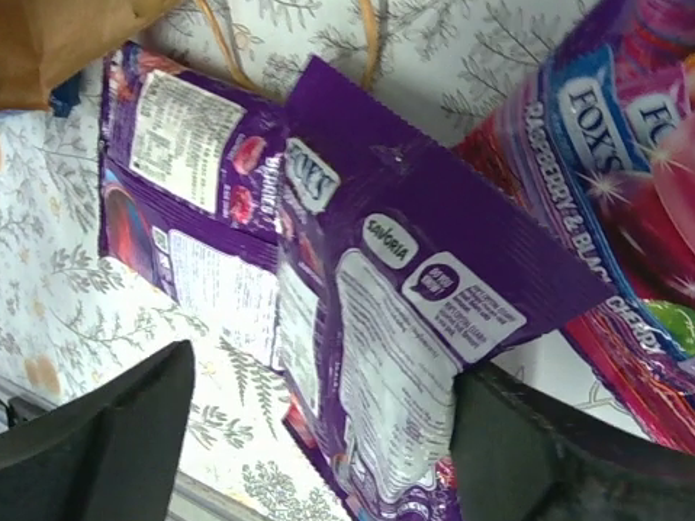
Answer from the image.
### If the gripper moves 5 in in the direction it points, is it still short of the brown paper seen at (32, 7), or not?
yes

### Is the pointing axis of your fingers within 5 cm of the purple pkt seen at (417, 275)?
yes

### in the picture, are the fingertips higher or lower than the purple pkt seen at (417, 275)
Lower.

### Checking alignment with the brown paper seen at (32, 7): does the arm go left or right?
left

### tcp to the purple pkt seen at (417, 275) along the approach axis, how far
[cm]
Approx. 0.9 cm.

